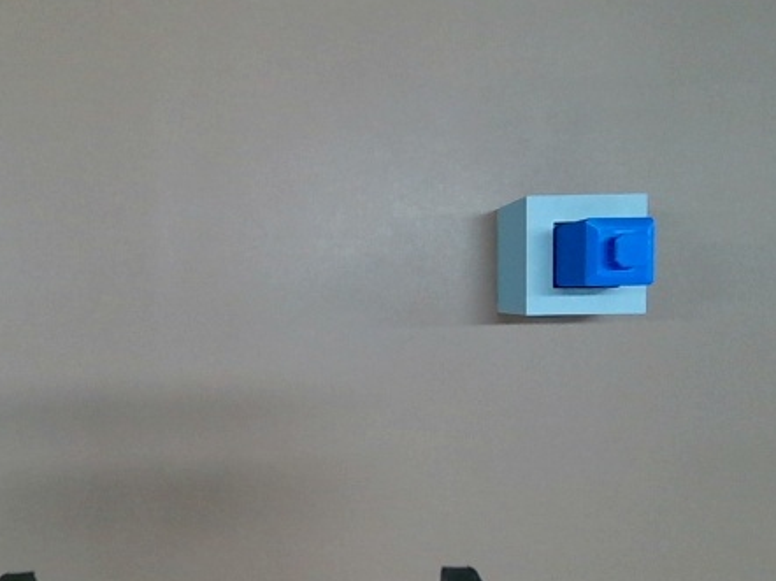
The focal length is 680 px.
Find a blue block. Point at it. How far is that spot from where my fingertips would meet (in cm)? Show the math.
Where the fingertips would meet: at (246, 565), depth ≈ 15.5 cm
Blue block: at (599, 251), depth ≈ 44.6 cm
Ahead = object depth - fingertip depth = 44.6 - 15.5 = 29.1 cm
Right of the fingertips ≈ 21.5 cm
Down from the fingertips ≈ -10.7 cm
Straight-line distance = √(ahead² + right² + down²) = √(29.1² + 21.5² + (-10.7)²) = 37.7 cm
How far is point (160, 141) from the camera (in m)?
0.59
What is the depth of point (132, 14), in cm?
58.2
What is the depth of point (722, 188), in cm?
57.9
